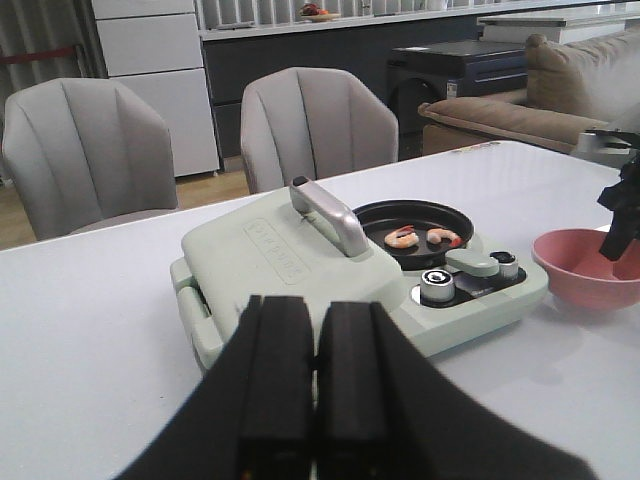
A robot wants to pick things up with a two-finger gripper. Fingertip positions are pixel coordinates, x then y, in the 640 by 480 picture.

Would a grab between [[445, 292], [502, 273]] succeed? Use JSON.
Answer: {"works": true}

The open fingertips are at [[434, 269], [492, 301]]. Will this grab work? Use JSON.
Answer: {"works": true}

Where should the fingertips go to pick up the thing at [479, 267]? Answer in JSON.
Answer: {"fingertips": [[445, 267], [502, 293]]}

